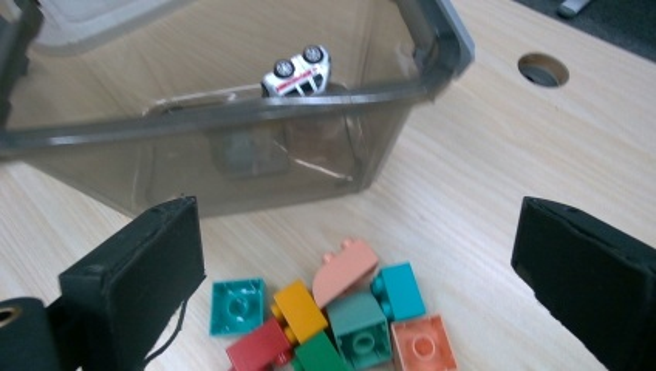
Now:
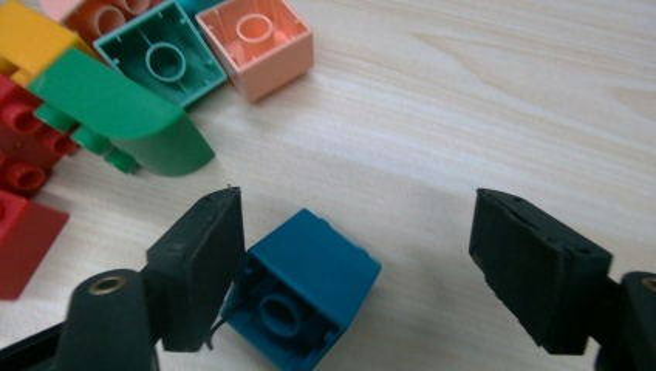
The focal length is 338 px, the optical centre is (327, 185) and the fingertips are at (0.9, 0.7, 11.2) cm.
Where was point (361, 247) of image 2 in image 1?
out of view
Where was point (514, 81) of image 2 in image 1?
out of view
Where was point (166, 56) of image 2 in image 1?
[364, 339]
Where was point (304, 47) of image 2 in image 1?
out of view
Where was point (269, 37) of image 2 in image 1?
[431, 362]
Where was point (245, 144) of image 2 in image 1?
out of view
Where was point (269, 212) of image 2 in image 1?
out of view
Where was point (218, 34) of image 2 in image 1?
[401, 344]
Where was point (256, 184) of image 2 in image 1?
out of view
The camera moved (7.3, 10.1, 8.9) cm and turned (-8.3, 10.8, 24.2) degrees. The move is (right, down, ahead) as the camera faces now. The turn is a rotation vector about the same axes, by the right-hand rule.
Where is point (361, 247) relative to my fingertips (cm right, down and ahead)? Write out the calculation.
Same point in image 1: out of view, so can't triangulate
Depth ≈ 11.9 cm
Right of the camera = (x - centre x) · depth / focal length = (361 - 327) · 11.9 / 338 = 1.2 cm
Down from the camera = (y - centre y) · depth / focal length = (247 - 185) · 11.9 / 338 = 2.2 cm
From the fingertips = (right, down, depth) - fingertips = (1.2, 2.2, 11.9) - (0.9, 0.7, 11.2) = (0.3, 1.5, 0.7) cm
Between the fingers? maybe
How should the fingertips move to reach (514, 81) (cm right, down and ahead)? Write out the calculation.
Same point in image 1: out of view, so can't triangulate
Depth ≈ 14.6 cm
Right of the camera = (x - centre x) · depth / focal length = (514 - 327) · 14.6 / 338 = 8.1 cm
Down from the camera = (y - centre y) · depth / focal length = (81 - 185) · 14.6 / 338 = -4.5 cm
From the fingertips = (right, down, depth) - fingertips = (8.1, -4.5, 14.6) - (0.9, 0.7, 11.2) = (7.2, -5.2, 3.4) cm
Between the fingers? no
